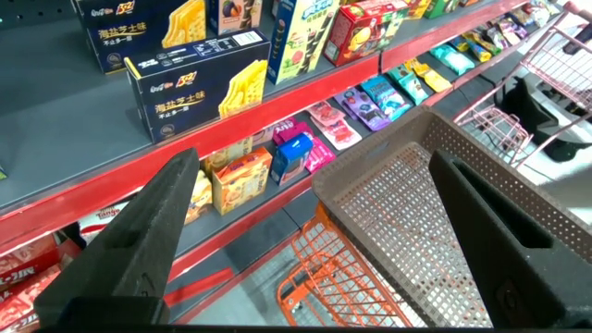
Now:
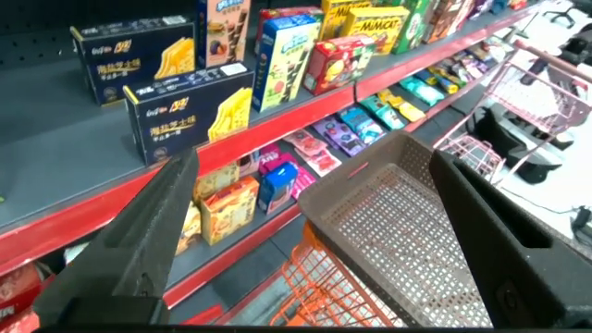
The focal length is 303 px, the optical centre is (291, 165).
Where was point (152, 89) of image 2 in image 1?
[156, 61]
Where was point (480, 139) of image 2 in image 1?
[508, 112]
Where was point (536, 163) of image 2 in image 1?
[566, 140]
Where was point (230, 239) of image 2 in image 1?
[242, 209]
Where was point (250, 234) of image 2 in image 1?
[262, 204]
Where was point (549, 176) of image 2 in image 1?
[578, 154]
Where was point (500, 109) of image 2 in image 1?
[535, 80]
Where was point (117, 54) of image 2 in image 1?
[120, 15]
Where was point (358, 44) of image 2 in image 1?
[388, 9]
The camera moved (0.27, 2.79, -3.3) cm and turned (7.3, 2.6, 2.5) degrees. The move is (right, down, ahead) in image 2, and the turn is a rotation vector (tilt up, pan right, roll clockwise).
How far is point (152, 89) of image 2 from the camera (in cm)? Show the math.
Match in image 1: (156, 61)
Lens distortion: small
Corrected for the turn = (156, 61) rotated by (-7.3, -2.6, -2.5) degrees = (140, 107)
Disparity in y = 107 - 89 = 18 px
Pixels from centre = 107 - 165 = -58 px
Depth = (focal length × move down - pixels from centre × move ahead) / disparity = (303 × 2.79 - (-58) × (-3.3)) / 18 = (845.37 - 191.4) / 18 = 653.97 / 18 = 36.3 cm
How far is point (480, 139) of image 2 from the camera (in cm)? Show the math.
Match in image 1: (508, 112)
Lens distortion: small
Corrected for the turn = (508, 112) rotated by (-7.3, -2.6, -2.5) degrees = (483, 143)
Disparity in y = 143 - 139 = 4 px, too small to triangulate
Depth ≈ 221.5 cm
